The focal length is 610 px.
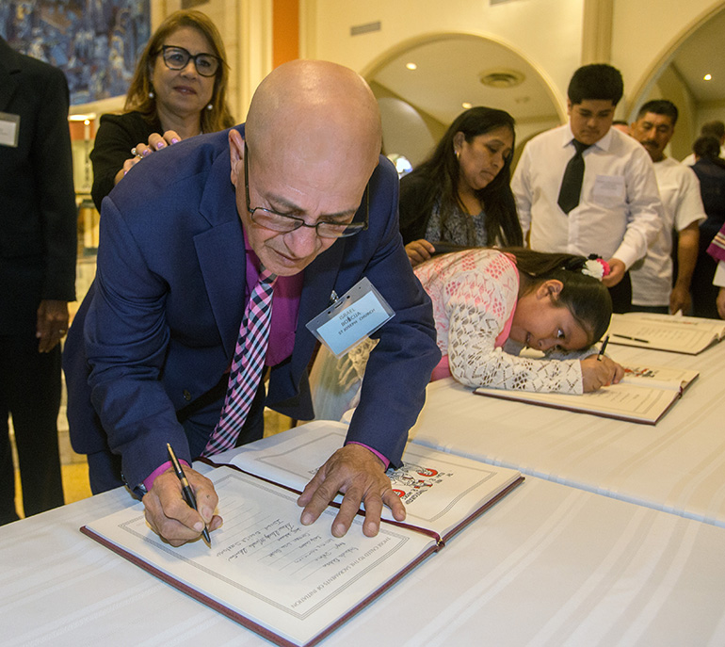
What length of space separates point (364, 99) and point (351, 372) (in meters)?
0.84

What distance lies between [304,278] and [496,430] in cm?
47

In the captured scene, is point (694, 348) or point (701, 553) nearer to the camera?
point (701, 553)

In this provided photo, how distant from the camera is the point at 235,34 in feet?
16.6

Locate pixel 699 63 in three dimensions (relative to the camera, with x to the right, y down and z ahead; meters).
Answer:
(2.32, -1.79, 4.24)

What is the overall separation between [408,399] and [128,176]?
53cm

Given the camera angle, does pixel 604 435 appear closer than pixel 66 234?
Yes

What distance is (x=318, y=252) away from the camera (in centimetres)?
83

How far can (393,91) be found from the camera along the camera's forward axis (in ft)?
18.9

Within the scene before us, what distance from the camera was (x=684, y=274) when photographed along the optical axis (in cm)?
364

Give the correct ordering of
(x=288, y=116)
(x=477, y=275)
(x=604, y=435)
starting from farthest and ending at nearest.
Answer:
(x=477, y=275) → (x=604, y=435) → (x=288, y=116)

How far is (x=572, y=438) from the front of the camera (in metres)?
1.11

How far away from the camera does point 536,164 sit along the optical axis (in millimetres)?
3055

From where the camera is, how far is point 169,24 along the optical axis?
1.77 m

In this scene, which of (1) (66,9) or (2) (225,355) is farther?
(1) (66,9)

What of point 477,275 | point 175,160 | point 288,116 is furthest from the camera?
point 477,275

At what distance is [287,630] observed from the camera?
0.55 m

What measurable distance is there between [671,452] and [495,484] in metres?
0.39

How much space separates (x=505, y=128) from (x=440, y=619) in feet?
5.95

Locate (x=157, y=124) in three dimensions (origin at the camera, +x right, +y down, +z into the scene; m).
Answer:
(-0.60, -0.58, 1.80)

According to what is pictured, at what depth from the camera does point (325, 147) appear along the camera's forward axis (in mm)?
708

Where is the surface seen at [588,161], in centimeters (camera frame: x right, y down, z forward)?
(107, -77, 291)

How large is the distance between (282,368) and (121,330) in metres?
0.33
